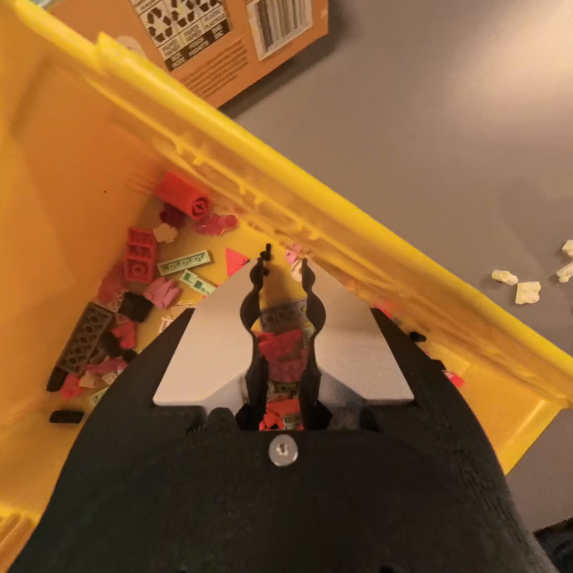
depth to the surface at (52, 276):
11.4 cm
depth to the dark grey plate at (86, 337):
15.3 cm
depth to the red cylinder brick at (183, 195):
13.8 cm
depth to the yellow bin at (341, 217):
6.6 cm
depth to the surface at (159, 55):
10.2 cm
